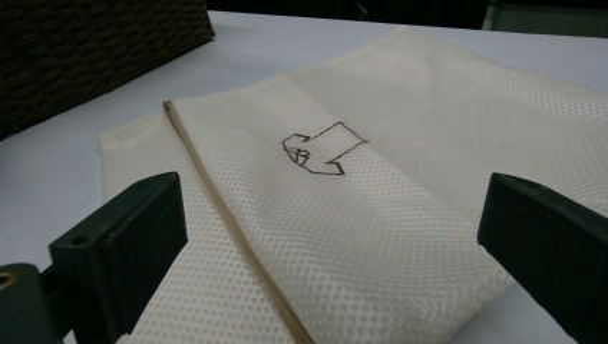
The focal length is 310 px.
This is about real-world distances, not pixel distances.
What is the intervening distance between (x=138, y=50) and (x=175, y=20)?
70 mm

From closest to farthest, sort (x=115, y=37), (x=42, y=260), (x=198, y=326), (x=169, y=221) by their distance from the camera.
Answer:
(x=169, y=221), (x=198, y=326), (x=42, y=260), (x=115, y=37)

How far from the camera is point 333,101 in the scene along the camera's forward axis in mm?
290

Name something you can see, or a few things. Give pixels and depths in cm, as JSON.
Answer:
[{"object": "bag", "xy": [402, 129], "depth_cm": 24.9}]

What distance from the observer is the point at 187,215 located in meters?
0.192

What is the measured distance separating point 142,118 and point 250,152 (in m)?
0.133

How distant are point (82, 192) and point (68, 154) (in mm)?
69

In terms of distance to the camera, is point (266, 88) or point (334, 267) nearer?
point (334, 267)

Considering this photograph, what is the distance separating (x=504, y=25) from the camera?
51.81 inches

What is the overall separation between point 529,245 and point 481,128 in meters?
0.194

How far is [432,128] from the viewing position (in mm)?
246

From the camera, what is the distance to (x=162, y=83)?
0.374 metres

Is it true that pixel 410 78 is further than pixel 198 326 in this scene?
Yes

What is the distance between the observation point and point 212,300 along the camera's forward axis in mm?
151

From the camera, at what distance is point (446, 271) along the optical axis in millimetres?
159

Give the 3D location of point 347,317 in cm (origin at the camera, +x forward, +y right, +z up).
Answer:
(13.2, 1.9, -6.2)

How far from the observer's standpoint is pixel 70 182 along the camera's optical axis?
0.821ft

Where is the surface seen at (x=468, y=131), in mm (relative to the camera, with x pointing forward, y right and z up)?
(241, 128, 32)
